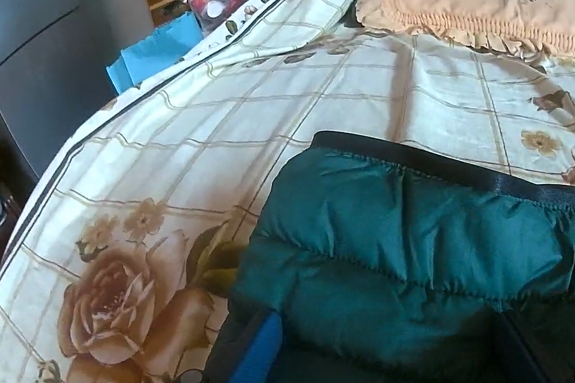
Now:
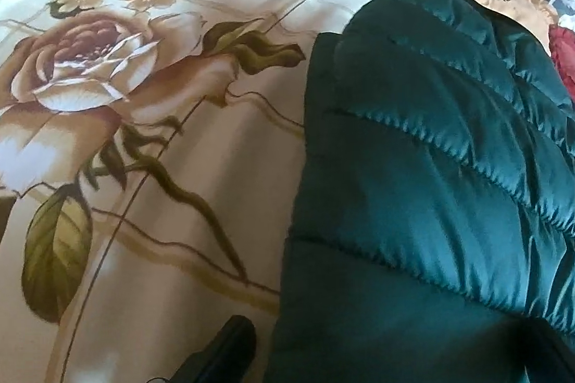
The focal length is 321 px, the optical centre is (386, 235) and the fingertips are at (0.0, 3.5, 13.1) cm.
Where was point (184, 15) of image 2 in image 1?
[170, 238]
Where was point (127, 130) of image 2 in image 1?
[147, 381]
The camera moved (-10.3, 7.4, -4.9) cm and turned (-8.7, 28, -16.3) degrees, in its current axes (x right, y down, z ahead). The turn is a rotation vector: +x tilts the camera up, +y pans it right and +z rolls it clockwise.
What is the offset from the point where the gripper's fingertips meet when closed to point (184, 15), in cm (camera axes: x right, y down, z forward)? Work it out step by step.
Same point in image 1: (170, 238)
Lens distortion: significant, but it mostly cancels in the depth
Corrected for the turn = (170, 238) rotated by (8.7, -28, 16.3) degrees = (-205, 25)
Shift in x = -205 − 184 = -389 px
Pixels from centre = -205 − 386 = -591 px
Depth = (focal length × move right − pixels from centre × move ahead) ÷ shift = (321 × (-10.3) − (-591) × (-4.9)) ÷ (-389) = (-3306.3 − 2895.9) ÷ (-389) = -6202.2 ÷ (-389) = 15.9 cm
Right of the camera ≈ -15.0 cm
Down from the camera ≈ -16.2 cm
Offset = (right, down, depth) − fingertips = (-15.0, -16.2, 15.9) − (0.0, 3.5, 13.1) = (-15.0, -19.7, 2.8) cm
Between the fingers? no
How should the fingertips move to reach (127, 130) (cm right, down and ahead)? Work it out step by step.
Same point in image 1: (147, 381)
Lens distortion: too large to triangulate
Estimated depth ≈ 11.1 cm
Right of the camera ≈ -12.5 cm
Down from the camera ≈ -5.1 cm
Offset = (right, down, depth) − fingertips = (-12.5, -5.1, 11.1) − (0.0, 3.5, 13.1) = (-12.5, -8.6, -2.0) cm
Between the fingers? no
